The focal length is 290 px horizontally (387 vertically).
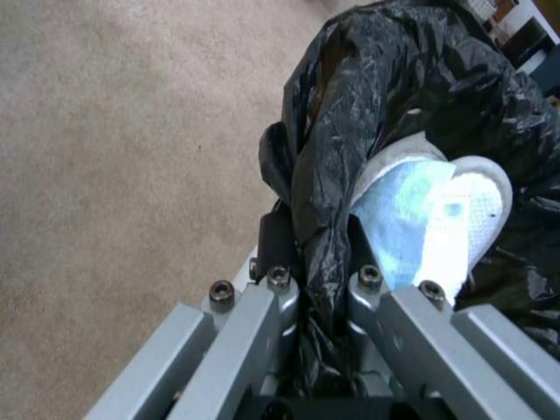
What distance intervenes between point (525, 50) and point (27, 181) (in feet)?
13.302

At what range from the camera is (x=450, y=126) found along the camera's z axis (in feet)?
0.613

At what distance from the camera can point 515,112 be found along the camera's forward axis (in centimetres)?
18.1

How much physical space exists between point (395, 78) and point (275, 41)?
0.971m

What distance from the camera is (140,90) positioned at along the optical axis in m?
0.624

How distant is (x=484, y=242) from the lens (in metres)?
0.211

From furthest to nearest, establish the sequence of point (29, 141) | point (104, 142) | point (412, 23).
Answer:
point (104, 142) > point (29, 141) > point (412, 23)

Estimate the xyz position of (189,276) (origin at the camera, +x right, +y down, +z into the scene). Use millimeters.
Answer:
(-170, 92, 525)

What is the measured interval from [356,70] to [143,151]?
56.0 centimetres

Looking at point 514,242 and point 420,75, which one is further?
point 514,242

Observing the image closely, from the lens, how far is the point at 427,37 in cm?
14.4

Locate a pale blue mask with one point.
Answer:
(426, 228)

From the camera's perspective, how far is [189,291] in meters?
0.515

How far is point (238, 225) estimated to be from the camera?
62.7 centimetres

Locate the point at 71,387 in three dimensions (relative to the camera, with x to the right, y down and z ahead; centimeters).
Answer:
(-28.6, 18.0, 38.1)

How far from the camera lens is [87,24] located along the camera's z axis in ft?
2.021

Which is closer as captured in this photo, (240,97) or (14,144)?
(14,144)

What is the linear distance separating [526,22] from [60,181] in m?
4.317
